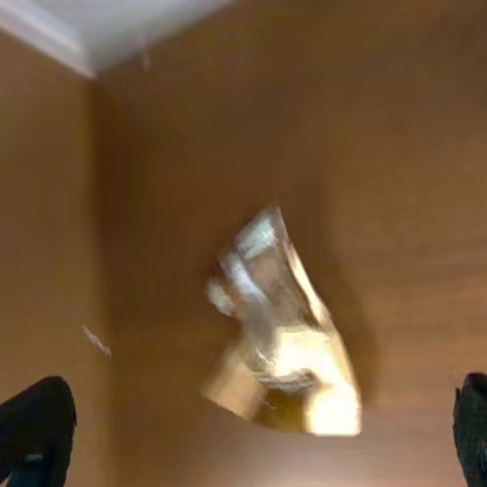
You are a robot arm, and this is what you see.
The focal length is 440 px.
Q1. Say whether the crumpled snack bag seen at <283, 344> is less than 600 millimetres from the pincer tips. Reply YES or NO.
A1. YES

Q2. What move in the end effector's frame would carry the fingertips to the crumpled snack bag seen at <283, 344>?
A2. right by 5 millimetres; down by 211 millimetres; forward by 282 millimetres

